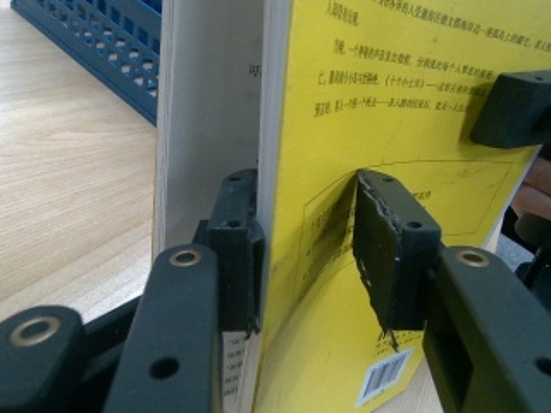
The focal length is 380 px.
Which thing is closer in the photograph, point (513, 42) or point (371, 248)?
point (371, 248)

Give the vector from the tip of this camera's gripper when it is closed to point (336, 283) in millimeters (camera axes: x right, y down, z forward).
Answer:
(12, 29, 9)

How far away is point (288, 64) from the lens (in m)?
0.069

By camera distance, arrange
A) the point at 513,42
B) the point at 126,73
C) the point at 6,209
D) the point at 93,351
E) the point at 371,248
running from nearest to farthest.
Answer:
the point at 93,351 < the point at 371,248 < the point at 513,42 < the point at 6,209 < the point at 126,73

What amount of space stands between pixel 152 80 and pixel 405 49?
0.897 ft

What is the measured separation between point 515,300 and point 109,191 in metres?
0.256

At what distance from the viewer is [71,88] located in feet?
1.072

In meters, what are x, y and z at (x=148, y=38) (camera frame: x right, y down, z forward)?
(-0.101, -0.134, 0.299)

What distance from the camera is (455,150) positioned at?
4.92 inches

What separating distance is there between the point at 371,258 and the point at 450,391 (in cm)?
3.3

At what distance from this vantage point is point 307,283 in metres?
0.101

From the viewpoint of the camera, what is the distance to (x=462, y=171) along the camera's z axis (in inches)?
5.32

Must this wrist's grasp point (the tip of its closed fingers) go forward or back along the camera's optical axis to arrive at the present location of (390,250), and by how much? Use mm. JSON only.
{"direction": "back", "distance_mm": 31}

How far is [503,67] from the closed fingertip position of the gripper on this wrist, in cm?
8.3

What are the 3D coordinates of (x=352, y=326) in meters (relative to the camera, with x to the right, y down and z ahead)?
(0.030, 0.046, 0.144)

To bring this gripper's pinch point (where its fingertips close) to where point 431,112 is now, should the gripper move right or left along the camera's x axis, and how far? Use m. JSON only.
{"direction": "right", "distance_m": 0.038}

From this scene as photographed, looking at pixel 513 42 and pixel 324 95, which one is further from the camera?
pixel 513 42

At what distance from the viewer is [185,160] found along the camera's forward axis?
10.6 cm

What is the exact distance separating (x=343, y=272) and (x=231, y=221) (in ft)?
0.176

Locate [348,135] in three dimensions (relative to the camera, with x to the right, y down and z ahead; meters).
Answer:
(0.018, -0.017, 0.090)

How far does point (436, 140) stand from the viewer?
11.5 centimetres

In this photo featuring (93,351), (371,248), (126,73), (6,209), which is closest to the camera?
(93,351)

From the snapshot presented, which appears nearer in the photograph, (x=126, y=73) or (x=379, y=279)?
(x=379, y=279)

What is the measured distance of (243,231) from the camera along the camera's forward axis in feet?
0.249

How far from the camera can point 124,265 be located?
0.225 m

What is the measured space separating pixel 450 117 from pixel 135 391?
111 mm
